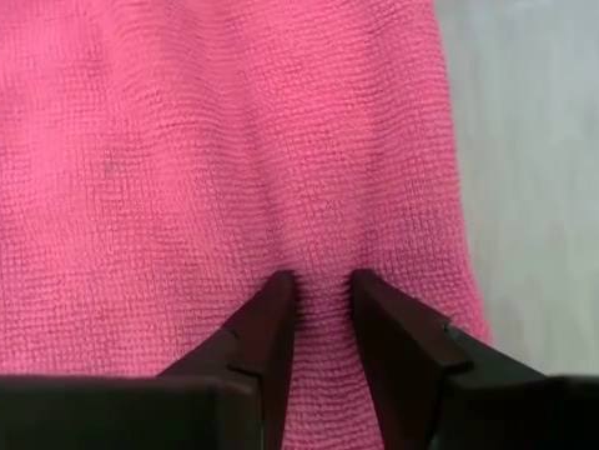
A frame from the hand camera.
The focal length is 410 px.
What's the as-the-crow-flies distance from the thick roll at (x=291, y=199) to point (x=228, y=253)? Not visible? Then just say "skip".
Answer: skip
